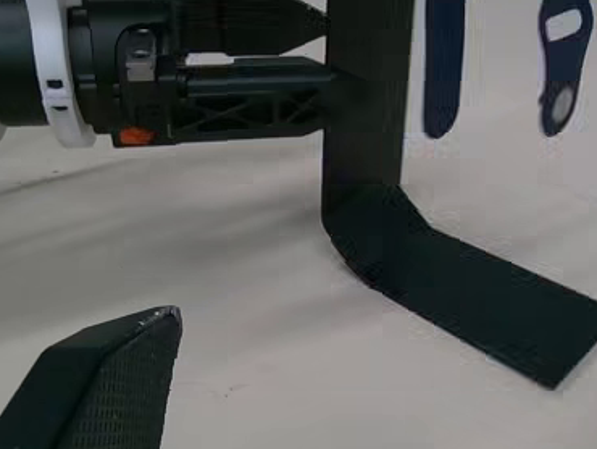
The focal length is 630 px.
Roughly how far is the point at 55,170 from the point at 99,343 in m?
0.305

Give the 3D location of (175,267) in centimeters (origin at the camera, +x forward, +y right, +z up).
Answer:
(27.7, -5.3, -1.9)

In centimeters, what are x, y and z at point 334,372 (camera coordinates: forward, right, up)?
(22.0, 1.3, -5.2)

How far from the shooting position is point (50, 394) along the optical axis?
0.226 ft

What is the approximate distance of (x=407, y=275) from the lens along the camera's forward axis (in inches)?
10.30

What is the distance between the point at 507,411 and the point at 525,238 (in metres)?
0.109

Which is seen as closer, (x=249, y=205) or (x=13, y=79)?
(x=13, y=79)

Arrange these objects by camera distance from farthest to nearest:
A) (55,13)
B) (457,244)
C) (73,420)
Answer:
(457,244), (55,13), (73,420)

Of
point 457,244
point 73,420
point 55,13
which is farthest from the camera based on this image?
point 457,244

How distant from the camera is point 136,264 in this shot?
280 mm

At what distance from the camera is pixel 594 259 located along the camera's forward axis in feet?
0.891

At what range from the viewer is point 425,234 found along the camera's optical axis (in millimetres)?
287

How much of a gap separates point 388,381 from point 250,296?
70mm

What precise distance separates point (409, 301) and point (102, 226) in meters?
0.153

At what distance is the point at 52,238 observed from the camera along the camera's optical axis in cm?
30.2

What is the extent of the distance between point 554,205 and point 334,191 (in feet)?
0.374

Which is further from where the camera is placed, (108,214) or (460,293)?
(108,214)

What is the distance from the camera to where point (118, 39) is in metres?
0.226

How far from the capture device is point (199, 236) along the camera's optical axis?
0.297 metres

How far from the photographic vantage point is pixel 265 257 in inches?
11.06

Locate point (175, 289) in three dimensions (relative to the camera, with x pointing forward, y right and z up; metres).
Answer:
(0.263, -0.051, -0.027)

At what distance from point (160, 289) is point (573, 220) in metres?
0.196

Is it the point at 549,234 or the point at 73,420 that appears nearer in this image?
the point at 73,420
